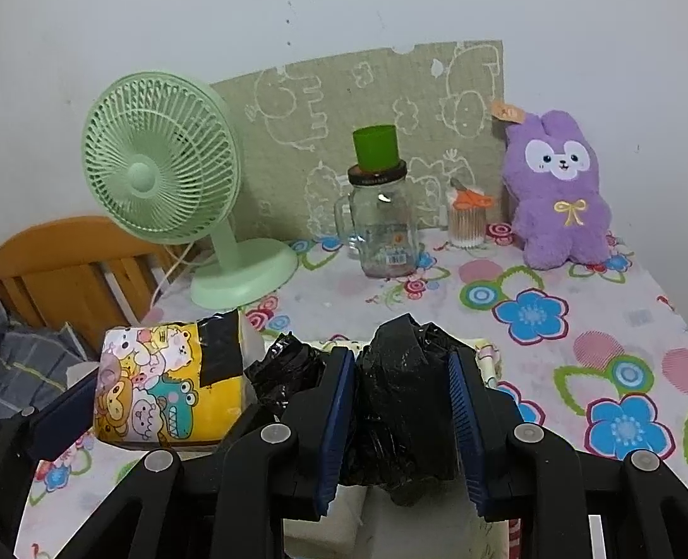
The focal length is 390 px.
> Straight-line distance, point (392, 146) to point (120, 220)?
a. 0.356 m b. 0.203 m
a
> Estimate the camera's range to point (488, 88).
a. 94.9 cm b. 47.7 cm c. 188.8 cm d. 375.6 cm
b
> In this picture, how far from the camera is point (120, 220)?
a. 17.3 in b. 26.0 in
a
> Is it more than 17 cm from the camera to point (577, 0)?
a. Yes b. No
a
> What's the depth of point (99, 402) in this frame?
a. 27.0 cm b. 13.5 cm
b
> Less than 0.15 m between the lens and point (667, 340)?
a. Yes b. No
b
